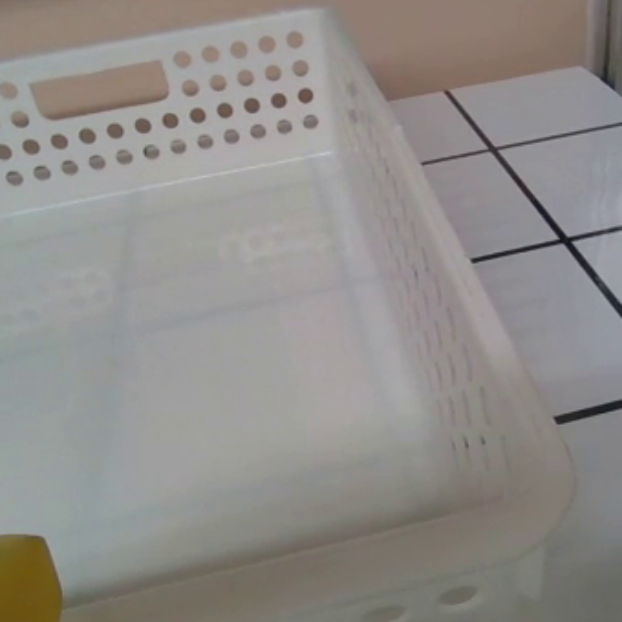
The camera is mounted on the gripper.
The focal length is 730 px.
the white basket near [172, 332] lateral side vs the fingertips = left
axial distance tip to the white basket (inches) = 7.6
